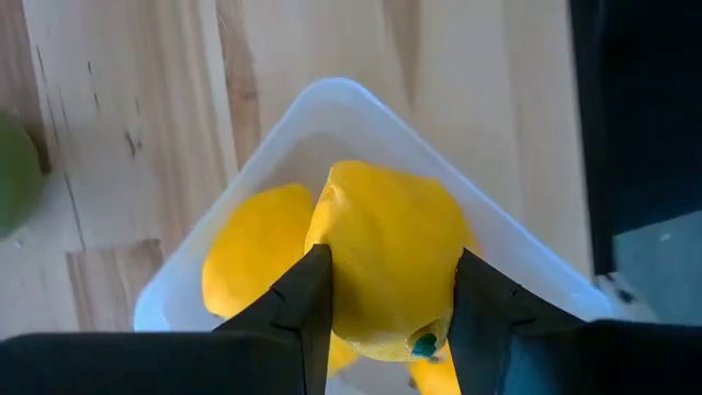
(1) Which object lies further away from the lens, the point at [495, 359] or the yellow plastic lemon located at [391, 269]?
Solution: yellow plastic lemon located at [391, 269]
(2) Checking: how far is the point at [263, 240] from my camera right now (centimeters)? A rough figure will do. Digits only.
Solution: 16
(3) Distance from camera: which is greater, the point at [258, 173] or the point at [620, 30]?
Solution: point at [620, 30]
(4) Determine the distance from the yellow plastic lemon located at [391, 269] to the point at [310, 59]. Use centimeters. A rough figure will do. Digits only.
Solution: 15
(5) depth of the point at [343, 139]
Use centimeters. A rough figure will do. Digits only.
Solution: 20
